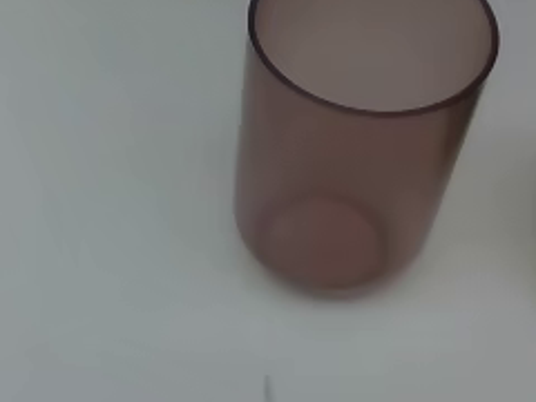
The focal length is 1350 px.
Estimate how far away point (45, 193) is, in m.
0.464
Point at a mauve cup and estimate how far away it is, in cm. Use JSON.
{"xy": [374, 43], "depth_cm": 39.5}
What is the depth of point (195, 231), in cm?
45.6
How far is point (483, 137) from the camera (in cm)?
48.3
